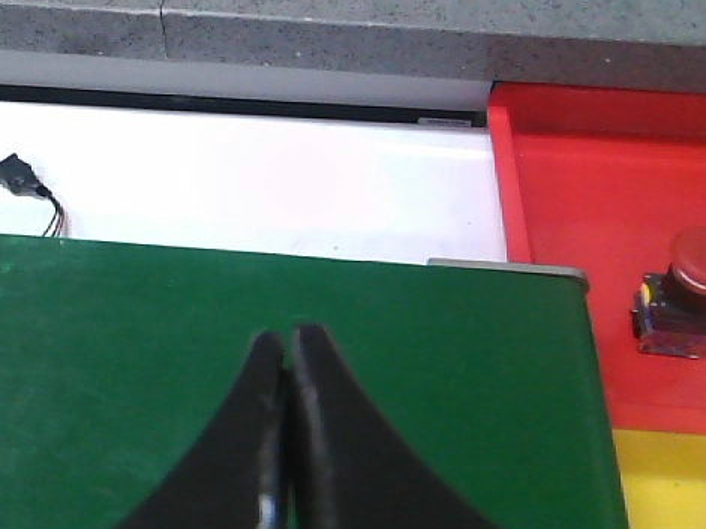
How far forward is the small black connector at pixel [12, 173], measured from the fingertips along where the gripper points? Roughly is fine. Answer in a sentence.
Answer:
Only counting the approach direction, the small black connector at pixel [12, 173] is forward of the fingertip plane by 37cm.
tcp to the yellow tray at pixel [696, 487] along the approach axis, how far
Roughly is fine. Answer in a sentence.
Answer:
The axial distance from the jaws to the yellow tray at pixel [696, 487] is 18cm.
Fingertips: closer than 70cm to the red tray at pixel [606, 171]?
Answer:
Yes
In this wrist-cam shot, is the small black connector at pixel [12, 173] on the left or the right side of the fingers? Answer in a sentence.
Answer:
Relative to my fingers, the small black connector at pixel [12, 173] is on my left.
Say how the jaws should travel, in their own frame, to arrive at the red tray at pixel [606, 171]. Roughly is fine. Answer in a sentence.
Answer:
Measured from the fingertips in the gripper's frame, the red tray at pixel [606, 171] lies 21cm to the right, 9cm down and 36cm forward.
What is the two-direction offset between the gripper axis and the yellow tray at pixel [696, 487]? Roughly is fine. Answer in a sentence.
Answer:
The alignment correction needed for the yellow tray at pixel [696, 487] in the end effector's frame is 20cm to the right and 19cm down.
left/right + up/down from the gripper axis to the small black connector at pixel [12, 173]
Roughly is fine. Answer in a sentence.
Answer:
To line the gripper up with the small black connector at pixel [12, 173] in its own frame, it should move 18cm to the left and 9cm down.
